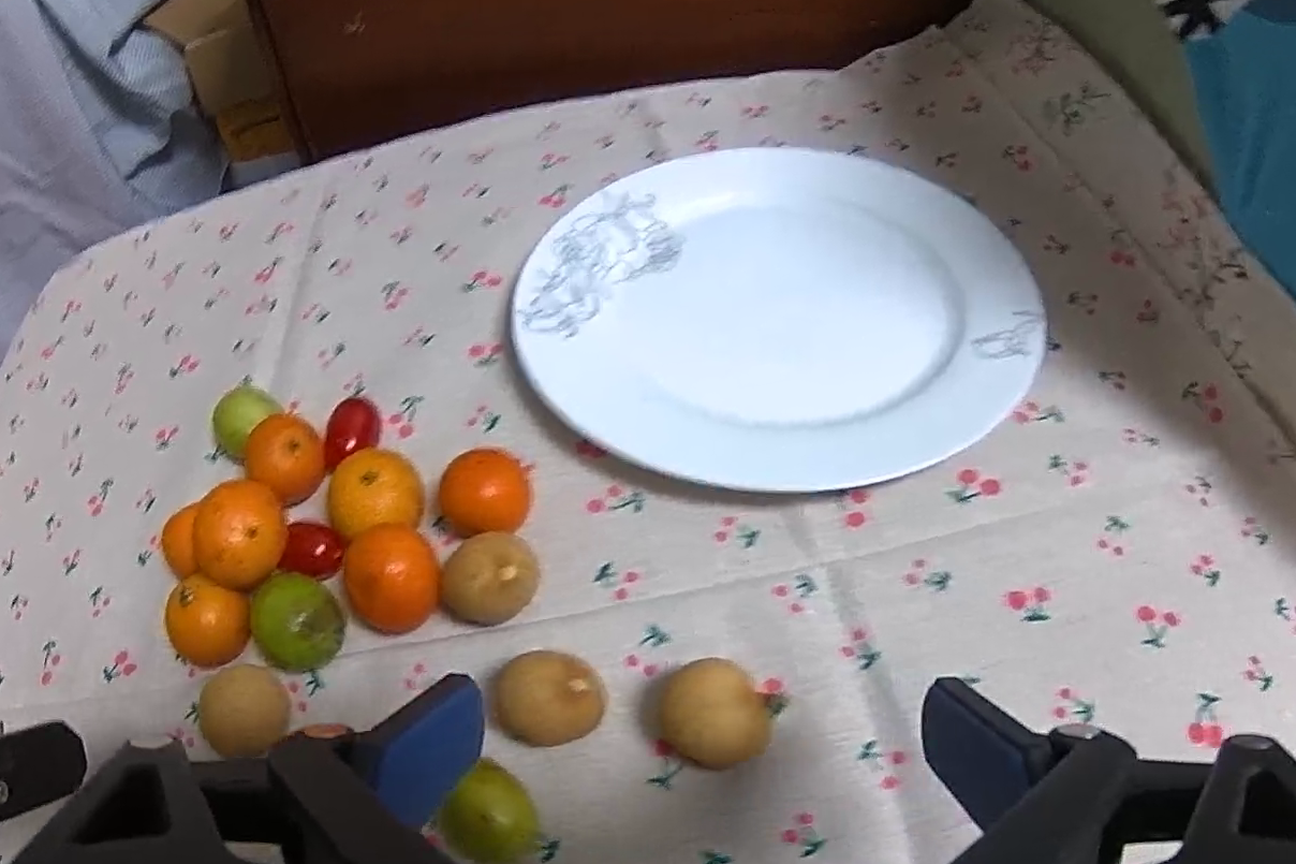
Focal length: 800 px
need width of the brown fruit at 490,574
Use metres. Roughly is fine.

Approximately 0.03 meters

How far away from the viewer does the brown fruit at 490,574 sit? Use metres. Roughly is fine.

Approximately 0.22 meters

